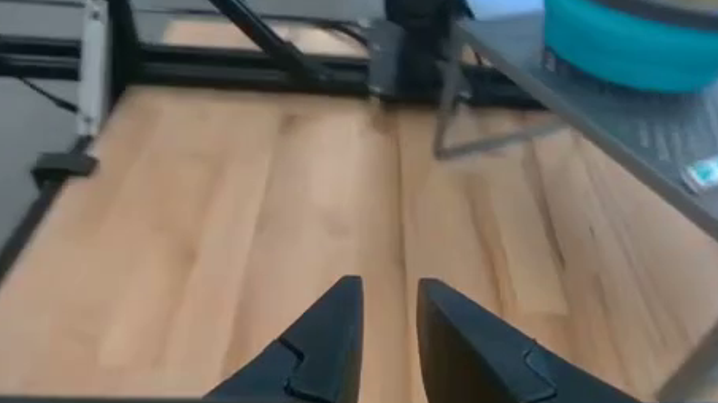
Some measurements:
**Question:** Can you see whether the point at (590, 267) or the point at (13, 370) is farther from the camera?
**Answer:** Comparing the point at (590, 267) with the point at (13, 370), the object at greater depth is the point at (590, 267).

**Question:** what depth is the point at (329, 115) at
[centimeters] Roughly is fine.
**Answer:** The distance from the camera to the point at (329, 115) is 61 centimeters.

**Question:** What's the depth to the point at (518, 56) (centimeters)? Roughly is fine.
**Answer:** The distance from the camera to the point at (518, 56) comes out to 42 centimeters.

